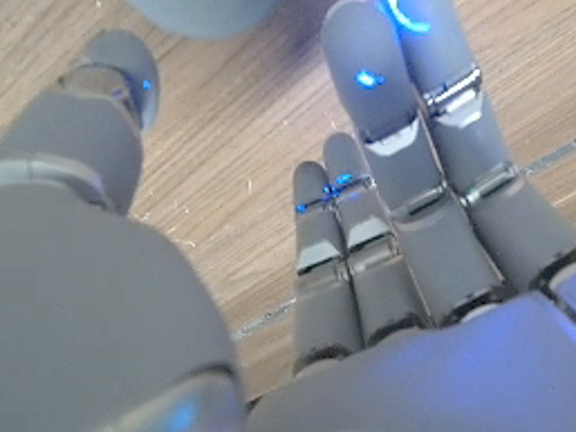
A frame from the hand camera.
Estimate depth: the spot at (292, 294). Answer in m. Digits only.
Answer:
0.482
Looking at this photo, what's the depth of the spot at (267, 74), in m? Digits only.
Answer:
0.237
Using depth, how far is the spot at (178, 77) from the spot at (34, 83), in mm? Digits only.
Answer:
53
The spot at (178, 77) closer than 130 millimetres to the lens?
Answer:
no
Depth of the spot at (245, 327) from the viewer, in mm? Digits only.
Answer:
532
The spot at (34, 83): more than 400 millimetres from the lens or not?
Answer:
no
